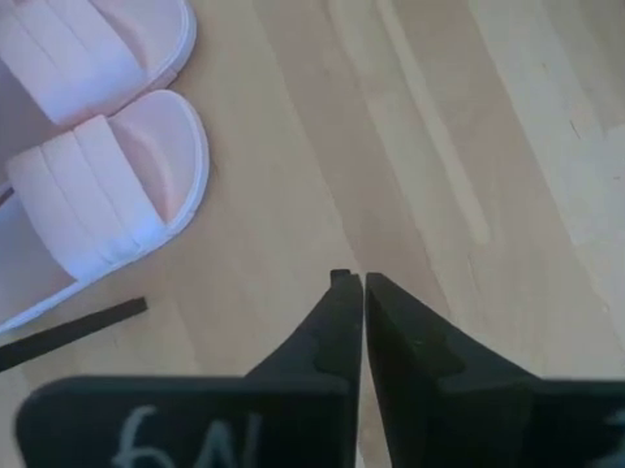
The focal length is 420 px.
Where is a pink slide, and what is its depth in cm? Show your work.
Location: (108, 183)
Opposite edges: (46, 142), (118, 268)
Size in the image = sqrt((118 - 46)^2 + (268 - 142)^2) = 145 px
True size ≈ 9.8 cm
Depth = focal length * true size / size in the image = 420 * 9.8 / 145 = 28.4 cm
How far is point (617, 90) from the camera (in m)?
0.289
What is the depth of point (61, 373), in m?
0.332
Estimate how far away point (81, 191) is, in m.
0.282
